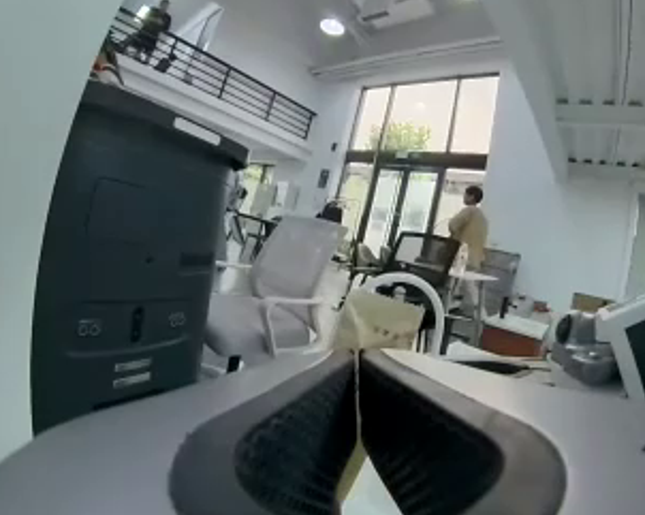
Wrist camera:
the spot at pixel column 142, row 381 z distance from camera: 733 mm.
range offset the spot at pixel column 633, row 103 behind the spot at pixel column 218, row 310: 732 mm.
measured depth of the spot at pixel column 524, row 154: 3970 mm.
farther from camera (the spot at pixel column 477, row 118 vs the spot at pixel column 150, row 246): The spot at pixel column 477, row 118.
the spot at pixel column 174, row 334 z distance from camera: 798 mm.
